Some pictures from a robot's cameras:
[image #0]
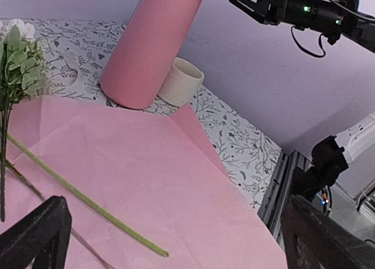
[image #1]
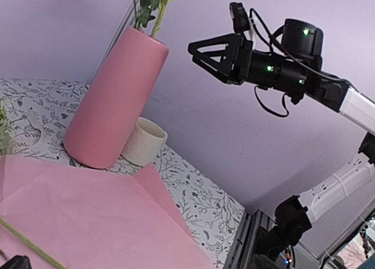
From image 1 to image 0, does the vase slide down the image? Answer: no
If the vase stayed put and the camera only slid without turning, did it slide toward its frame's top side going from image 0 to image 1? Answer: yes
